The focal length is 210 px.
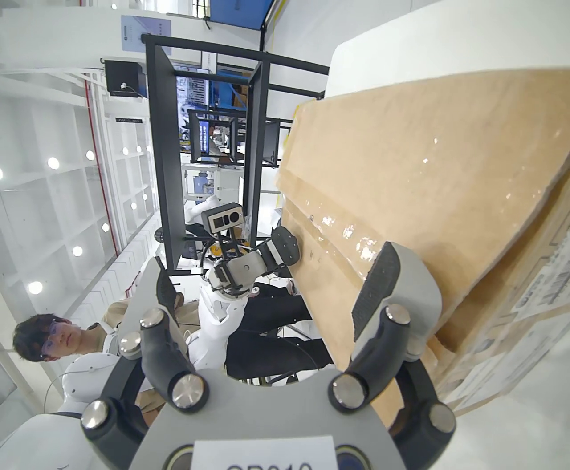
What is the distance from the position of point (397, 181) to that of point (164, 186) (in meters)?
0.741

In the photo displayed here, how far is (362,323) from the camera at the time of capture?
8.0 cm

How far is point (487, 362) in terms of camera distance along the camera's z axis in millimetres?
116

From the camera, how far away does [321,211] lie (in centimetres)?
20.7

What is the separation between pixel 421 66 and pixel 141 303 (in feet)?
1.356

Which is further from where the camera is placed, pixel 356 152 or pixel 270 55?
pixel 270 55

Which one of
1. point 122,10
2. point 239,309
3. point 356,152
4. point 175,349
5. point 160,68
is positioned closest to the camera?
point 175,349

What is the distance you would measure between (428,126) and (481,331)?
10.1cm

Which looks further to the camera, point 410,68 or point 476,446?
point 410,68

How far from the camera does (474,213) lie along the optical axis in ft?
0.267

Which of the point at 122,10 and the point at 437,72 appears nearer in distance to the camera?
the point at 437,72

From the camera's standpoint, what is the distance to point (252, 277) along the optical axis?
0.324m

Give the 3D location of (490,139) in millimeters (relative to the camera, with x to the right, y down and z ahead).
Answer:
(84, -37, 78)

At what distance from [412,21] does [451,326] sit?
42.0 centimetres

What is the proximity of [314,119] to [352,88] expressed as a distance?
0.971 feet

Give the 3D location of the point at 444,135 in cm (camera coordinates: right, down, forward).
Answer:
(7.9, -4.6, 9.7)

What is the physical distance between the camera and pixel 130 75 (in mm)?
2562

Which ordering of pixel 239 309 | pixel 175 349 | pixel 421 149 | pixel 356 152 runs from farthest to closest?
pixel 239 309 → pixel 356 152 → pixel 421 149 → pixel 175 349

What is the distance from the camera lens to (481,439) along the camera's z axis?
0.203 m

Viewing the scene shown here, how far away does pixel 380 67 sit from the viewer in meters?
0.359

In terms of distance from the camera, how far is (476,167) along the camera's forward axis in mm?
83

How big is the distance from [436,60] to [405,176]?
27.4cm

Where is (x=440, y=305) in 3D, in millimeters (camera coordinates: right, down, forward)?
(57, 26, 73)
